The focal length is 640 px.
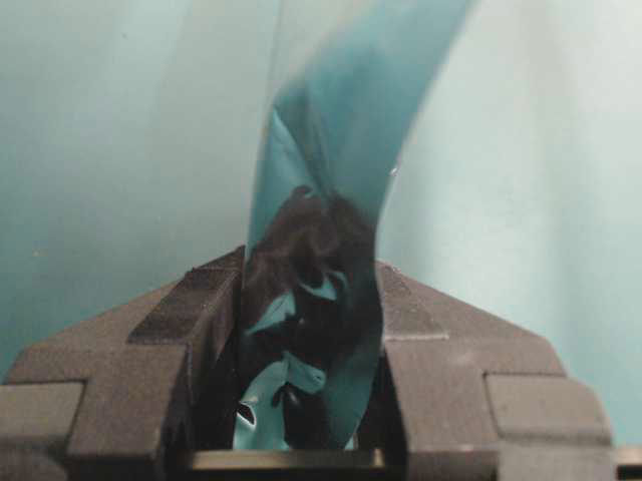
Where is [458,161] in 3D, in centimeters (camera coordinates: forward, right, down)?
(21.5, 5.0, -2.5)

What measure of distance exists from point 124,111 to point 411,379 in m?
0.151

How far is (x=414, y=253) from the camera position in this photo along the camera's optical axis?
0.195 m

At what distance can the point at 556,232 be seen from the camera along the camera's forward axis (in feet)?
0.678

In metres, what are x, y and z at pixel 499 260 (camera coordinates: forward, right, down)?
(0.198, 0.059, 0.007)

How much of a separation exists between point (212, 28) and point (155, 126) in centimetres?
4.8

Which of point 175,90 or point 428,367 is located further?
point 175,90

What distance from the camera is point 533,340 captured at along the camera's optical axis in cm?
9.1

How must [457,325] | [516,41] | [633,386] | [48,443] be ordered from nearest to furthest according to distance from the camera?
[48,443], [457,325], [633,386], [516,41]

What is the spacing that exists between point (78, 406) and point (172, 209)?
0.374 ft

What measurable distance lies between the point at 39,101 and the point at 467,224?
0.463 feet

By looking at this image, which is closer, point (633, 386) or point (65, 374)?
point (65, 374)

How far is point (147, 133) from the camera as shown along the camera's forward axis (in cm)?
20.0

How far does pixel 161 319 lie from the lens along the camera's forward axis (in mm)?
99

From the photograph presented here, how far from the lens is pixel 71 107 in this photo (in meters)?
0.201

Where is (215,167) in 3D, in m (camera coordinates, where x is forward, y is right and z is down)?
(0.197, -0.029, -0.021)

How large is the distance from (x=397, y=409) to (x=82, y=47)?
0.594ft

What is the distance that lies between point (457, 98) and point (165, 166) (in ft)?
0.351

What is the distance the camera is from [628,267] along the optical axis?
20.4 cm

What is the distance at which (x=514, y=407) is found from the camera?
78mm

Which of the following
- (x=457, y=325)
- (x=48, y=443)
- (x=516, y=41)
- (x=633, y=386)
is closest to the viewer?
(x=48, y=443)

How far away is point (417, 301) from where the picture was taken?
0.107 m

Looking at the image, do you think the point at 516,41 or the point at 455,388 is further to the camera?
the point at 516,41
